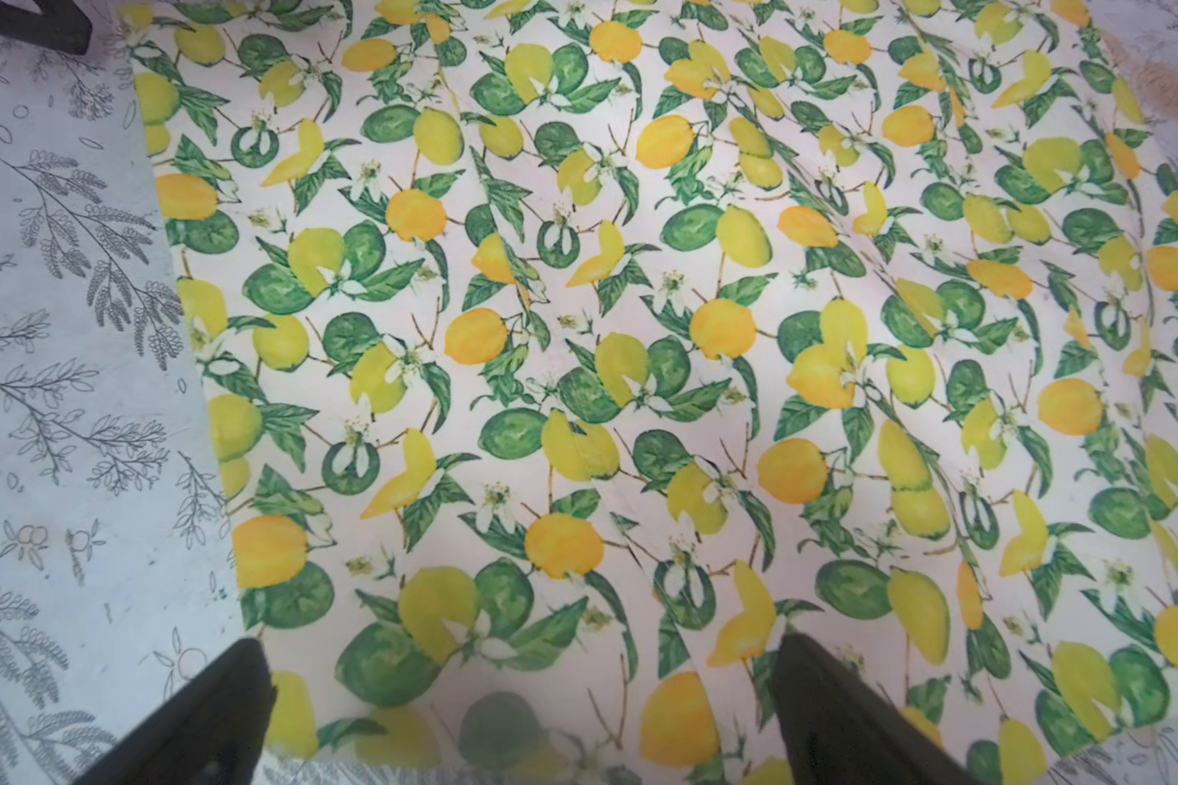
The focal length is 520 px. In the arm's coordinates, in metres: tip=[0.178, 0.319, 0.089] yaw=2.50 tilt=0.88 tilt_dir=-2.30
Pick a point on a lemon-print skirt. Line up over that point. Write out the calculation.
Lemon-print skirt: at (715, 316)
Going straight down, the gripper lands at: (504, 653)
Gap right in the image ≈ 0.077 m
Gap up in the image ≈ 0.105 m
Image right, in the arm's axes = (cos(yaw), sin(yaw)) = (cos(2.50), sin(2.50)) = (-0.801, 0.598)
Image up, in the arm's axes = (-sin(yaw), cos(yaw)) = (-0.598, -0.801)
Move = gap right × image right + gap up × image up = 0.077 × (-0.801, 0.598) + 0.105 × (-0.598, -0.801) = (-0.124, -0.038) m
Goal = tip + move = (0.178, 0.319) + (-0.124, -0.038) = (0.054, 0.281) m
Length of the move = √((-0.124)² + (-0.038)²) = 0.130 m
Lined up to begin with (within 0.02 m)? 0.130 ≥ 0.02, so no
